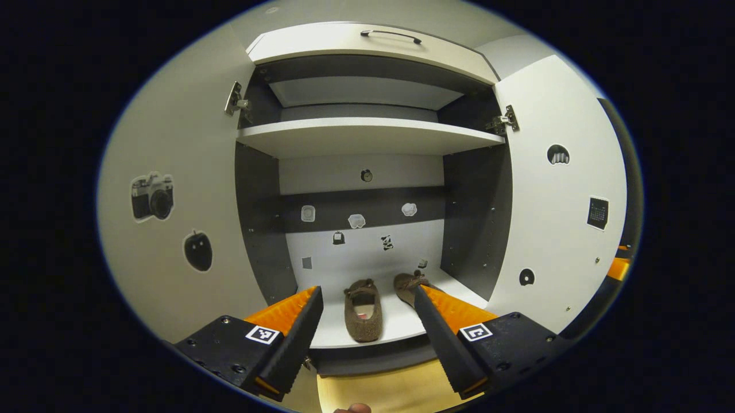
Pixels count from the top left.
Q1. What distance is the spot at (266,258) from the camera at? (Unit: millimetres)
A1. 320

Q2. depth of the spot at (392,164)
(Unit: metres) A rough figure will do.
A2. 0.52

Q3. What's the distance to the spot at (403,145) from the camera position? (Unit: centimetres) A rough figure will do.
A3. 39

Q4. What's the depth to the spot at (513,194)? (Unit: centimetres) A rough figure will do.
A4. 28

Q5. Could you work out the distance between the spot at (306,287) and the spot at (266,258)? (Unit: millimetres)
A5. 268

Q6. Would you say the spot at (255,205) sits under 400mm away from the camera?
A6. yep

